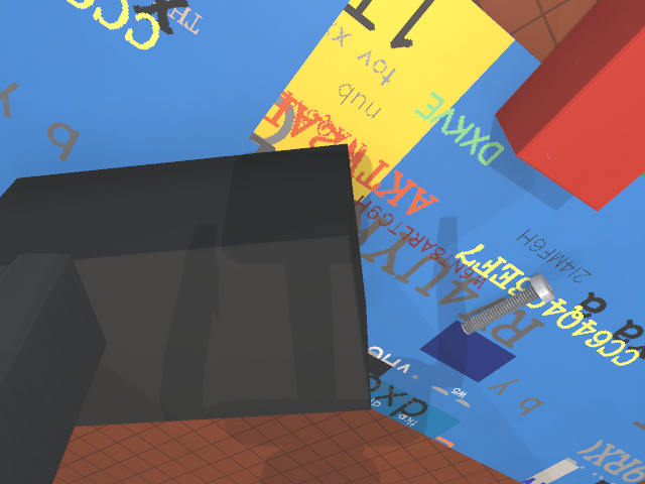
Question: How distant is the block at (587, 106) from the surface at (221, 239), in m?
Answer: As the crow flies, the surface at (221, 239) to the block at (587, 106) is 0.141 meters.

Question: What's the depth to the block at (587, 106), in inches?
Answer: The distance between the lens and the block at (587, 106) is 7.9 inches.

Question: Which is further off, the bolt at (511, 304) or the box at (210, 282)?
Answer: Between the bolt at (511, 304) and the box at (210, 282), the one lying at greater depth is the bolt.

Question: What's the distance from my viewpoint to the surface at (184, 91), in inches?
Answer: The depth of the surface at (184, 91) is 9.5 inches.

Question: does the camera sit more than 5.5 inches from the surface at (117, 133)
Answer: yep

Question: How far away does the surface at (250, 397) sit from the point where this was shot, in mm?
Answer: The z-distance from the camera to the surface at (250, 397) is 255 millimeters.

